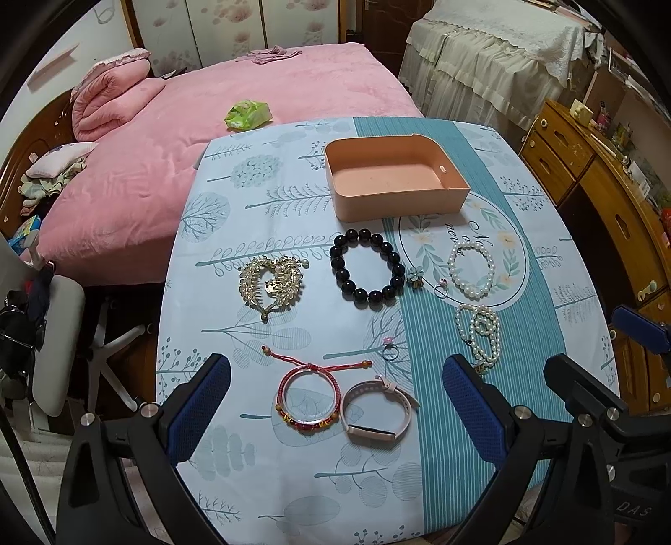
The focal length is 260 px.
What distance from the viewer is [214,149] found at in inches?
16.61

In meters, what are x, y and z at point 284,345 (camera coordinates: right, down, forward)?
(-0.050, 0.062, 0.255)

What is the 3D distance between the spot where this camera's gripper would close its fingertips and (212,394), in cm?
6.5

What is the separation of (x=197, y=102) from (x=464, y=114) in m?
1.379

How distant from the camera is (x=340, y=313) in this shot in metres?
0.269

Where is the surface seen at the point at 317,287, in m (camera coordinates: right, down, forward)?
(-0.018, 0.003, 0.283)

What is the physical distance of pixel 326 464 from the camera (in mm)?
201

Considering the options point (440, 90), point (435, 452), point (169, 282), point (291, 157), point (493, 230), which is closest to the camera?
point (435, 452)

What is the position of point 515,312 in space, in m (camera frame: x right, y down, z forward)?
(0.224, 0.035, 0.261)

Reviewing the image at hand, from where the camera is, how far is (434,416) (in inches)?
8.55

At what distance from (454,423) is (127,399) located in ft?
3.772

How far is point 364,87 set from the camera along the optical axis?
0.789m

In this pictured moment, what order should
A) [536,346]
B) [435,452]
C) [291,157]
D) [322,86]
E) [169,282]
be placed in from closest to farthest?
[435,452], [536,346], [169,282], [291,157], [322,86]

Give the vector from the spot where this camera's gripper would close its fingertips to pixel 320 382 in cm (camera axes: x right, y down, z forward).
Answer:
(-1.3, 5.9, 10.7)

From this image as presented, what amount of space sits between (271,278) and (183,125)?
92.5 centimetres

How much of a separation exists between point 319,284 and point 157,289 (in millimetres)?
1057

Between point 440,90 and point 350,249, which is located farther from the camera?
point 440,90

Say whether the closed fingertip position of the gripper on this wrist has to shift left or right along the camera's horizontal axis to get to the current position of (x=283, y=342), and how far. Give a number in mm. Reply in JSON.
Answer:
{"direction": "left", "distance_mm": 52}

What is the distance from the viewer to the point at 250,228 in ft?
1.062

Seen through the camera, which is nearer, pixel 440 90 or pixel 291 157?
pixel 291 157

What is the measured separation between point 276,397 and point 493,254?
317 millimetres

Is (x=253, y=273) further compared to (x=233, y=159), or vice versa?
(x=233, y=159)

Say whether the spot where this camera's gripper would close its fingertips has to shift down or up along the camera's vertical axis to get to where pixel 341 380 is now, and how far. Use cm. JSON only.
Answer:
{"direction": "down", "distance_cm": 5.8}

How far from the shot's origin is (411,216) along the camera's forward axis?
326 millimetres

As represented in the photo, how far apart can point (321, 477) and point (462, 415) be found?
179 millimetres

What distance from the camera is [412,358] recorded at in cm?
24.5

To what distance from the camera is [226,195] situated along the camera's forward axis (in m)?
0.357
